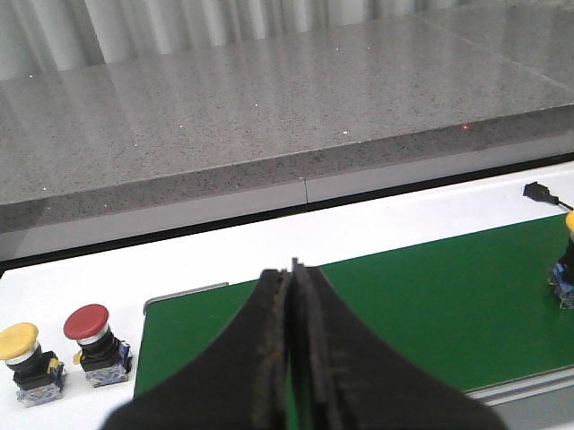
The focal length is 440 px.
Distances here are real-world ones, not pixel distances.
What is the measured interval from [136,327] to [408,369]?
46.1 cm

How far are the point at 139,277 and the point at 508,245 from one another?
412mm

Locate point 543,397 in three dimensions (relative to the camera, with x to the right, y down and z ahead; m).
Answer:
(0.179, 0.142, 0.310)

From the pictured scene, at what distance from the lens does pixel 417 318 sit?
0.351m

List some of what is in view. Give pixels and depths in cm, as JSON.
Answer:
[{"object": "yellow button", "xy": [22, 350], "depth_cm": 37.5}, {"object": "green conveyor belt", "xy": [430, 296], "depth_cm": 36.7}, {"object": "red button", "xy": [94, 336], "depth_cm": 38.4}, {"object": "white tabletop", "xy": [82, 287], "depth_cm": 54.1}]

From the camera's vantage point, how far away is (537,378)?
0.299 m

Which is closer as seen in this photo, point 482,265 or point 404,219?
point 482,265

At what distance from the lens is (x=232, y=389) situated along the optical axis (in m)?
0.063

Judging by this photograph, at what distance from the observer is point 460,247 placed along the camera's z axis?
1.347 feet

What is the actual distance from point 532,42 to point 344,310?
0.863 meters

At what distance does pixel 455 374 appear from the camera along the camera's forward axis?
308 millimetres

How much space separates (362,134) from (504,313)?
11.71 inches

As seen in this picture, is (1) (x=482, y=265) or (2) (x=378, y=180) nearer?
(1) (x=482, y=265)

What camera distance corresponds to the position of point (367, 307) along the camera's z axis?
1.205ft

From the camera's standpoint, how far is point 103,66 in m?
1.026

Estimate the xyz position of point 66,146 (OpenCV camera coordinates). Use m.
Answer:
(-0.331, -0.073, 0.664)

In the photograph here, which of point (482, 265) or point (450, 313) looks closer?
point (450, 313)

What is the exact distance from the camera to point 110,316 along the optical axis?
0.494 meters
